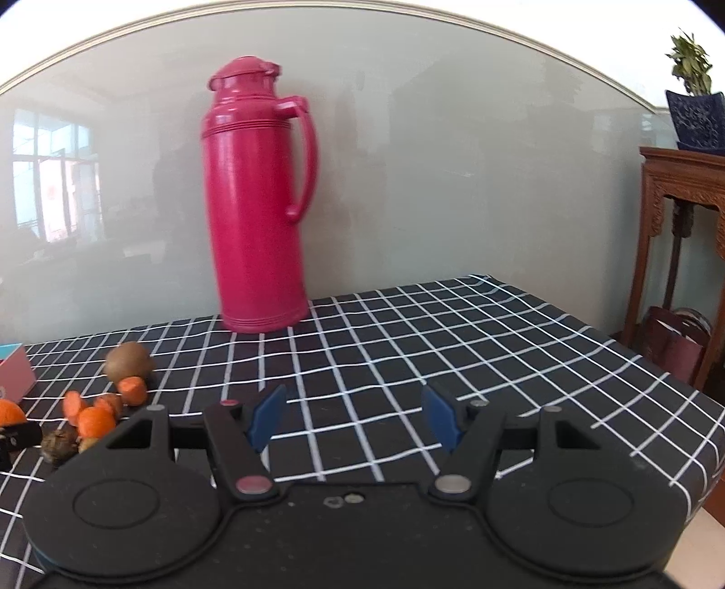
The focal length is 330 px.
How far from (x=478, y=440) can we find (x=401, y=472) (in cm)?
16.6

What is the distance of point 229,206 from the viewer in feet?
1.31

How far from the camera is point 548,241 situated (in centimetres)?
68.3

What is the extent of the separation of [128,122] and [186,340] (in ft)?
1.26

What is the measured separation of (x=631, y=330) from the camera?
697 mm

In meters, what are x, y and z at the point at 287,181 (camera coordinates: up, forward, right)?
(0.167, 0.417, -0.089)

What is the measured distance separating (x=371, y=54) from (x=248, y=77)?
0.25 metres

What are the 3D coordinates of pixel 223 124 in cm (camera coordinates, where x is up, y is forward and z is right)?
(23.4, 35.9, -16.8)

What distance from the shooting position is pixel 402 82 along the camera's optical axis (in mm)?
498

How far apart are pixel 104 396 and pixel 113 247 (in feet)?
1.08

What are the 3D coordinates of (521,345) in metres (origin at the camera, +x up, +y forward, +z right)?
(-0.045, 0.366, 0.198)

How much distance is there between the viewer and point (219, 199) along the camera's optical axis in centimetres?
40.1

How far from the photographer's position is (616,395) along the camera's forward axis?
24.6cm

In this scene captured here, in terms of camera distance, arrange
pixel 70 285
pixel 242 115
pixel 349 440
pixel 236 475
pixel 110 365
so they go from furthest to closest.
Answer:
pixel 70 285, pixel 242 115, pixel 110 365, pixel 349 440, pixel 236 475

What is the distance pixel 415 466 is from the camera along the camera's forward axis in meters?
0.22

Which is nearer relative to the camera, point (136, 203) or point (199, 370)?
point (199, 370)

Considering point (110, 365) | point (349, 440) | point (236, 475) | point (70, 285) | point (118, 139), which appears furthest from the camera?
point (70, 285)

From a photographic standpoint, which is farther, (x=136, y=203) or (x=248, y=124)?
(x=136, y=203)

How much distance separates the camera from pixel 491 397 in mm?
284

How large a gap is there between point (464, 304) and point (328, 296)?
0.23 meters

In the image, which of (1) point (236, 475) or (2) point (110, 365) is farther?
(2) point (110, 365)

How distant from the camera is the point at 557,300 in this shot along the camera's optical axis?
74.4 cm

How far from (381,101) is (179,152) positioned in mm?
350
